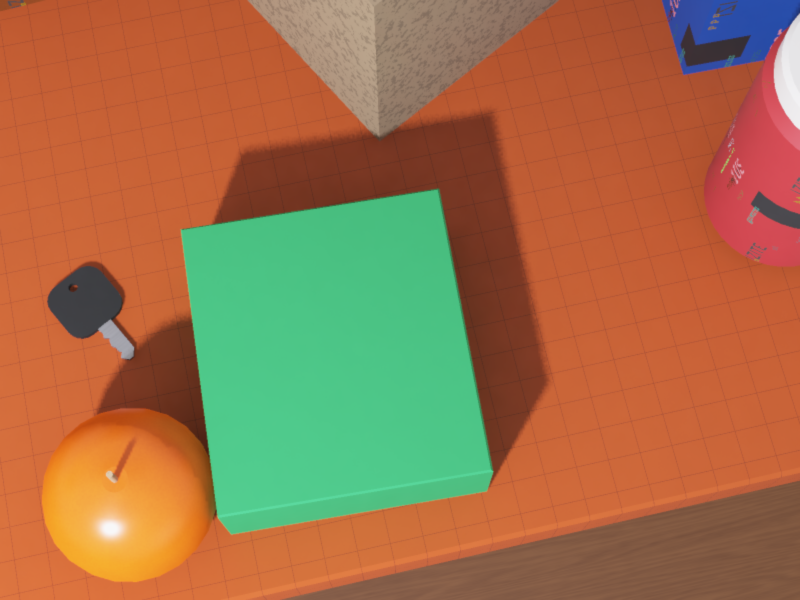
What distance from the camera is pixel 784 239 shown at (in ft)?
1.887

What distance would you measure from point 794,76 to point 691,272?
5.30 inches

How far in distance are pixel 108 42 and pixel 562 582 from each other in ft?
2.746

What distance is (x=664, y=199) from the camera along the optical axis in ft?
2.036

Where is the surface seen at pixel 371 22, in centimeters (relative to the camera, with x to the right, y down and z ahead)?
(-1.1, -10.5, 53.0)

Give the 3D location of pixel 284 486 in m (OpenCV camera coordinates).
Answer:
(-0.044, 0.071, 0.537)

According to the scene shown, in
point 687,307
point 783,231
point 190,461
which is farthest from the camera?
point 687,307

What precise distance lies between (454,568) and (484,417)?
77.1 cm

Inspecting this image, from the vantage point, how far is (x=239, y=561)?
0.573 m

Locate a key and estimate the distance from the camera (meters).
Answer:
[90,308], 0.603 meters

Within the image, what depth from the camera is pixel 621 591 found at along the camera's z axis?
132.6 centimetres

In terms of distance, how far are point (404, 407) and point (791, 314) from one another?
0.180 metres

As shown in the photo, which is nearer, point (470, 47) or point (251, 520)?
point (251, 520)

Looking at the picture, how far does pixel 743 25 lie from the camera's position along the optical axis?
60.2 cm

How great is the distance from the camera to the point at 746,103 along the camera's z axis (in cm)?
54.1

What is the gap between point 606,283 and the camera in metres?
0.609

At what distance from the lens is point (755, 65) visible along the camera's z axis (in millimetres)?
641

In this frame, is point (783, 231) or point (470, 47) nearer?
point (783, 231)
